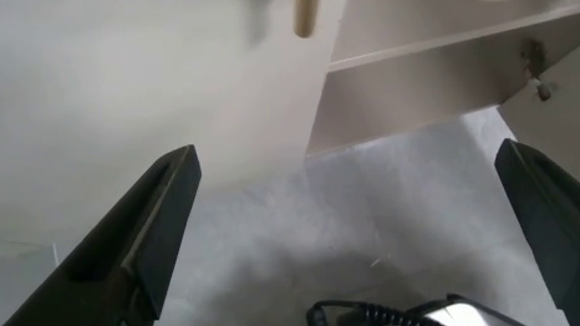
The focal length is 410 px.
range to pixel (502, 268) (millimeters): 725
camera proximity pixel (464, 146) vs pixel (549, 0): pixel (549, 0)
greater camera distance (pixel (55, 121), pixel (346, 307)): pixel (346, 307)
